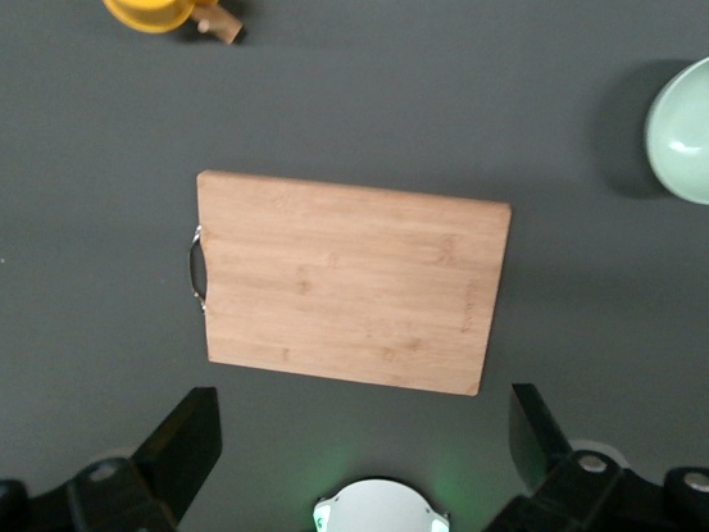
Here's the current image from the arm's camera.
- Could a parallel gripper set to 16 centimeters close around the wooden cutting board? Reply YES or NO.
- NO
